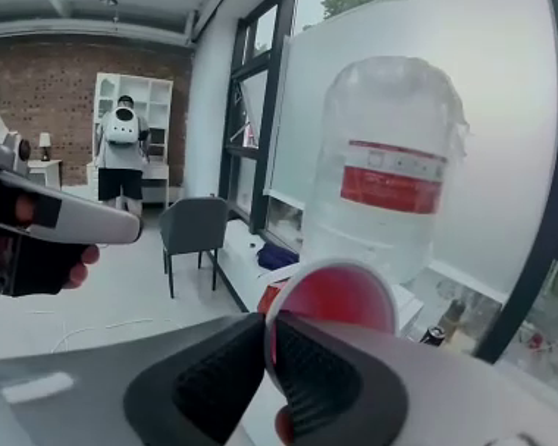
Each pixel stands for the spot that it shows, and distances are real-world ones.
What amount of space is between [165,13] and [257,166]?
2733mm

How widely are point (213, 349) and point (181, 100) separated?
140.57 inches

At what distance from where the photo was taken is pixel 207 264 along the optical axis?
80.30 inches

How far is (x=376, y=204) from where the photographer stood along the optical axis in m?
0.338

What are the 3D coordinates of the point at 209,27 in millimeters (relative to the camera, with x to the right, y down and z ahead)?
(-849, -2424, 2086)

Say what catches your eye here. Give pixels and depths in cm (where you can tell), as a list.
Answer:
- clear bottle [391, 175]
- standing person [119, 163]: 200.1 cm

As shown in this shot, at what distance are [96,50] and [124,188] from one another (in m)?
2.050

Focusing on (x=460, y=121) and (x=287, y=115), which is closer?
(x=460, y=121)

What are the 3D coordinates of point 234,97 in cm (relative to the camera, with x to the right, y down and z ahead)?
(-49.7, -140.8, 223.4)

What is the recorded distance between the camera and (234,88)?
219.9cm

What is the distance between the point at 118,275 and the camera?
1.599 metres

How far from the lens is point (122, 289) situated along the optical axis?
4.786 ft

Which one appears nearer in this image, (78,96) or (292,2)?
(292,2)

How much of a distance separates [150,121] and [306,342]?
3.363m

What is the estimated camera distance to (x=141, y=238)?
2239 mm

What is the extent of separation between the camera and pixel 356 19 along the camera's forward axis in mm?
924

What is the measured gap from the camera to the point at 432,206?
1.106 feet

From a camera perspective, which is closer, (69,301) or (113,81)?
(69,301)
